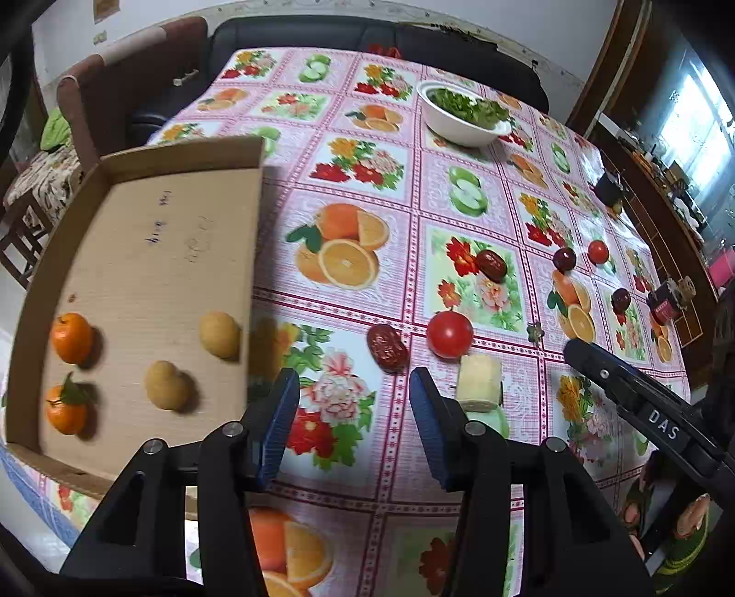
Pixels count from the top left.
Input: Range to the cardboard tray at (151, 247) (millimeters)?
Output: 188
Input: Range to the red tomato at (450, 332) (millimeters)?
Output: 170
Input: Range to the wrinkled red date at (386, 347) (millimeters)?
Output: 168
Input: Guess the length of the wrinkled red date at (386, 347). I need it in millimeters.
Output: 32
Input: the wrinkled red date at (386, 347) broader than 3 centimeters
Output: no
